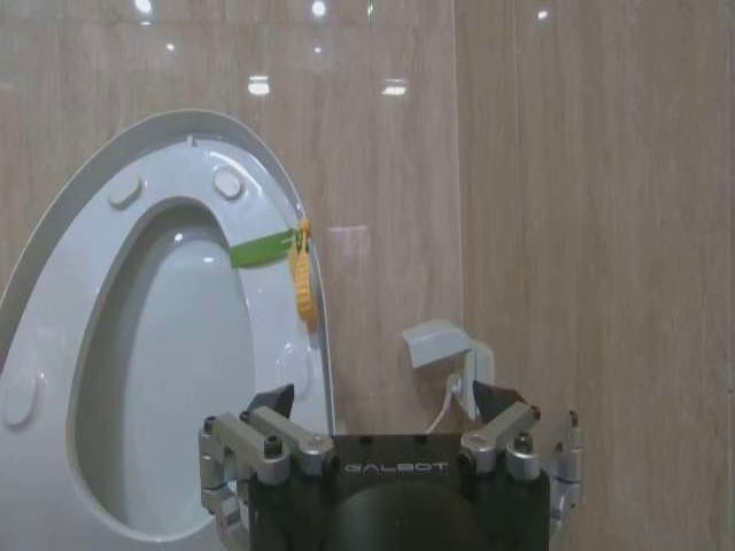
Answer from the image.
**Question:** Depth check: which is nearer the camera, the point at <304, 318> or the point at <690, 242>?
**Answer:** the point at <690, 242>

**Question:** The point at <192, 448> and the point at <314, 102>: which one is nearer to the camera?
**Answer:** the point at <192, 448>

**Question:** Work out how far the point at <655, 270> is from the camera's viewpoint. [centimetres]
**Answer:** about 31.4 cm

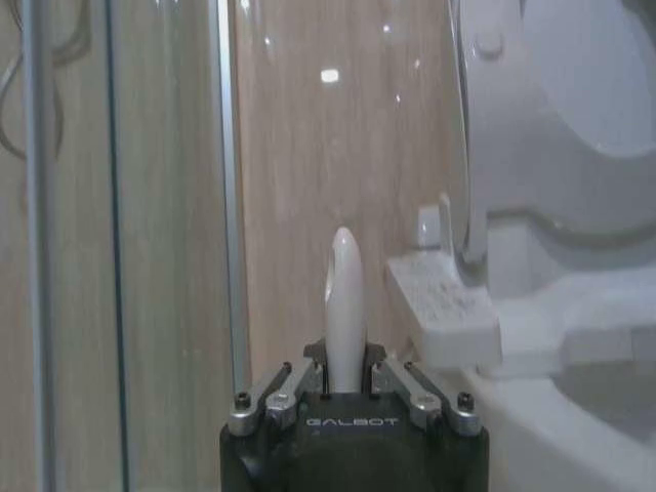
**Question:** Depth check: which is nearer the camera, the point at <588, 103> or the point at <185, 90>?
**Answer:** the point at <588, 103>

**Question:** The point at <522, 407> and the point at <23, 235>: which one is nearer to the camera?
**Answer:** the point at <522, 407>

**Question:** Work out how far the point at <84, 81> is from the camera's viewpoint. [centimetres]
**Answer:** about 78.2 cm

